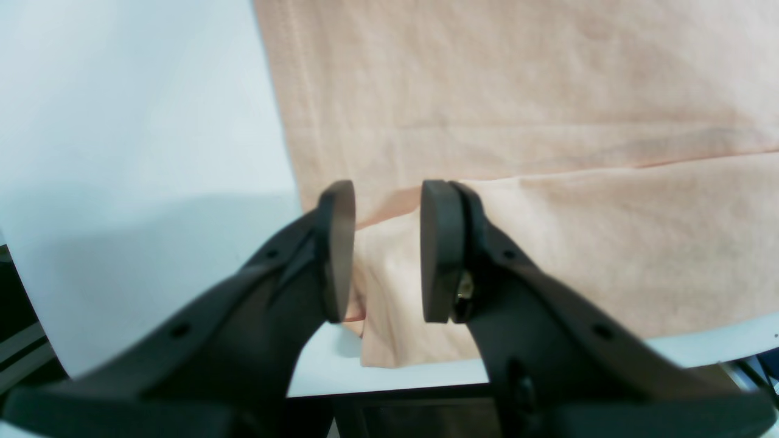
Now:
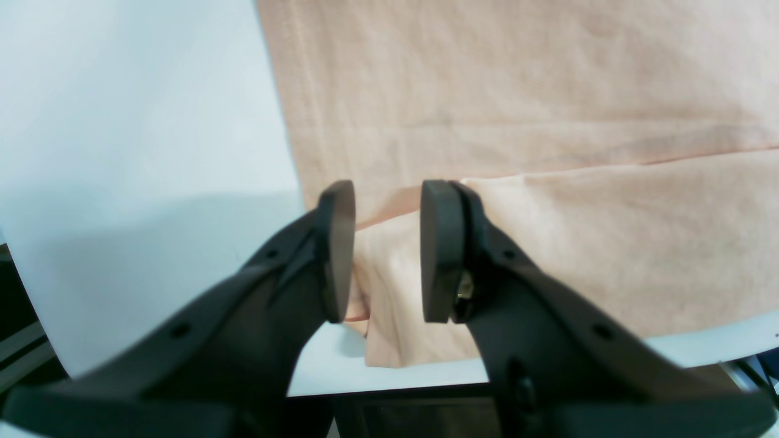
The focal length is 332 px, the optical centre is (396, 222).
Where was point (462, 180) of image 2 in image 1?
[460, 181]
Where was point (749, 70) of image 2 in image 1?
[744, 73]
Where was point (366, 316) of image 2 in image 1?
[362, 316]
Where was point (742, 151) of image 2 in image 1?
[736, 155]
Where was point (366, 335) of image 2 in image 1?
[362, 335]
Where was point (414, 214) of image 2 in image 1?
[410, 215]
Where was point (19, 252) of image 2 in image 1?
[18, 253]
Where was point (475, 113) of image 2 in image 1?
[470, 115]
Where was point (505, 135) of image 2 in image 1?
[501, 137]
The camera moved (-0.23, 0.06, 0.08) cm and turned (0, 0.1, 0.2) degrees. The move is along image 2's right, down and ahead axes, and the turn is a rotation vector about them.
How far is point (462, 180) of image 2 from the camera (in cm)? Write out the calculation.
In image 1: (460, 181)
Lens distortion: small
With the camera's turn undone = (460, 181) rotated by (0, -0.1, -0.2) degrees = (459, 181)
Parallax in x = 459 - 462 = -3 px, too small to triangulate
Depth ~ 16.5 cm
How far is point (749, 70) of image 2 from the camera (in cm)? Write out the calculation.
In image 1: (744, 73)
Lens distortion: too large to triangulate
Depth ~ 13.7 cm
